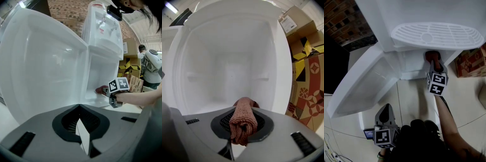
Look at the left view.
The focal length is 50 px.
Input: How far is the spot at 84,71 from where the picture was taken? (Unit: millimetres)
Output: Approximately 230 mm.
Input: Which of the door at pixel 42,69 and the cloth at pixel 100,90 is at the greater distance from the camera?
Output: The cloth.
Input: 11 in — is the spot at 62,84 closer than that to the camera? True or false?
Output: True.
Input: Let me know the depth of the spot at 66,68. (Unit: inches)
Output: Approximately 7.3 in.
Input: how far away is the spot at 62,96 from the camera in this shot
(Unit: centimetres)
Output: Approximately 19.8 cm.
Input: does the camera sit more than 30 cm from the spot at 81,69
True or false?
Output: False.
